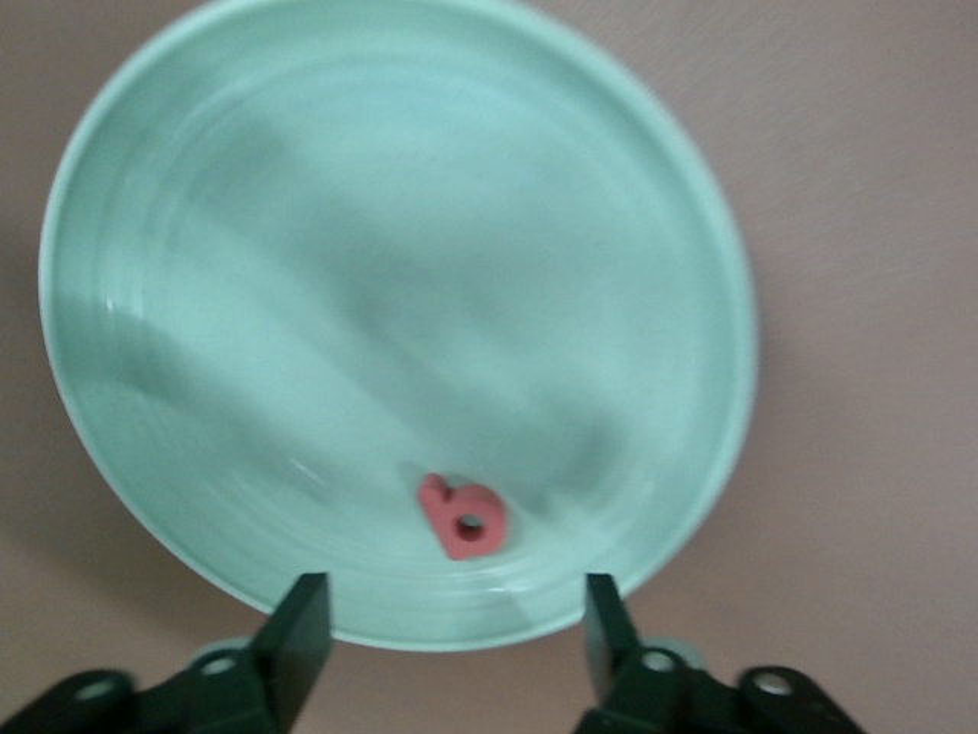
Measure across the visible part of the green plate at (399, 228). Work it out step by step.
Actual span ≈ 19.3 cm
Edge pixels: (43, 326), (755, 326)
Span in pixels = 755 - 43 = 712 px
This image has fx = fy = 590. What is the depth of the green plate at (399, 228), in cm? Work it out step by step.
Depth = focal length · actual span / span in pixels = 590 · 19.3 / 712 = 16.0 cm
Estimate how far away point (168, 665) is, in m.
0.255
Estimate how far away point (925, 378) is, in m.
0.179
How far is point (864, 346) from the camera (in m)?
0.177
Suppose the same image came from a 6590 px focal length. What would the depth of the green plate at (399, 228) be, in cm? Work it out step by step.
Depth = focal length · actual span / span in pixels = 6590 · 19.3 / 712 = 178.6 cm
